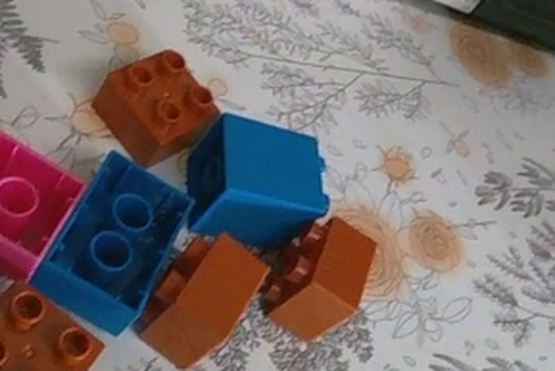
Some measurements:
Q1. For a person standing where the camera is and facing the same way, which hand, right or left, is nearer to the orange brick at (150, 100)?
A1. left

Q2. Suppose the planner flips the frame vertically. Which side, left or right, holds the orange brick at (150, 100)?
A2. left

